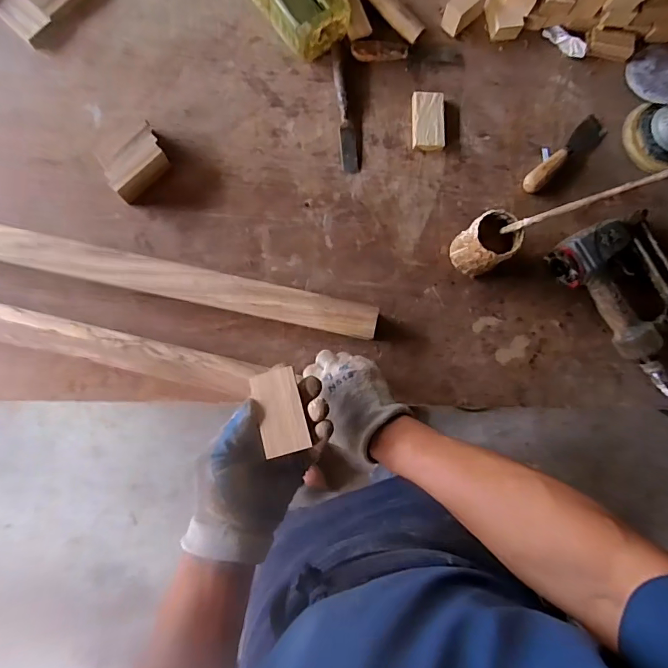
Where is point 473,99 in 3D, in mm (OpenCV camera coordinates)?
(210, -352, 659)

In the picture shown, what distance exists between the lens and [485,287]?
0.639 meters

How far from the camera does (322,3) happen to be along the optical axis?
2.083ft

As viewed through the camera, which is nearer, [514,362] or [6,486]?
[514,362]

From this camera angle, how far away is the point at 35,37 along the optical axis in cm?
59.9

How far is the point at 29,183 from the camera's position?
593 mm

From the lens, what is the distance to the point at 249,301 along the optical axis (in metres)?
0.567

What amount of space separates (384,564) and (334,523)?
0.794 ft

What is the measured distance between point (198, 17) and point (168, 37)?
0.054 metres

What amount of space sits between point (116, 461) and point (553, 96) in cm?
136.6

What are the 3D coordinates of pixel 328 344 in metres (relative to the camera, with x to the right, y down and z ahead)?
(-0.008, 0.015, 0.620)

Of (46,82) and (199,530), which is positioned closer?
(199,530)

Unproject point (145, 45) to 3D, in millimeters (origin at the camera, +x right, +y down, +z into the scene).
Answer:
(-269, -413, 626)

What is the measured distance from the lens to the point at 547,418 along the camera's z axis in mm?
1451

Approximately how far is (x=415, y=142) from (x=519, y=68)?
0.206 m

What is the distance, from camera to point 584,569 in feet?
1.056

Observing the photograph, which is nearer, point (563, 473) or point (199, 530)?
point (199, 530)

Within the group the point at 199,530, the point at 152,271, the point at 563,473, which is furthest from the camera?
the point at 563,473

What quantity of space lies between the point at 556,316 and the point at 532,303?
42 mm

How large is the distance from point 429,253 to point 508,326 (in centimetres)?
15.6

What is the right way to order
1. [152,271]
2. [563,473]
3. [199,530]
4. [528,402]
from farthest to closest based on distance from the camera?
[563,473]
[528,402]
[152,271]
[199,530]

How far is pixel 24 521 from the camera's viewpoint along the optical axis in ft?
4.041

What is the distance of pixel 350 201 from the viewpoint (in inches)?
24.98
